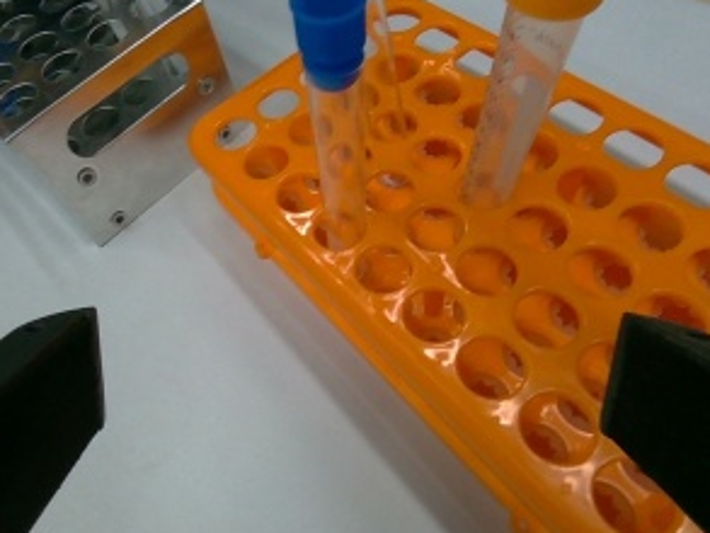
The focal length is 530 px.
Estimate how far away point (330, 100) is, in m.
0.125
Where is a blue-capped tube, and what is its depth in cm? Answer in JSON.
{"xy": [325, 27], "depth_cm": 10.6}
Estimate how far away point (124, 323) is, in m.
0.238
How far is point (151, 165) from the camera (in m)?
0.256
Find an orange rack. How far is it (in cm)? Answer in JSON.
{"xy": [478, 299], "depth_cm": 15.7}
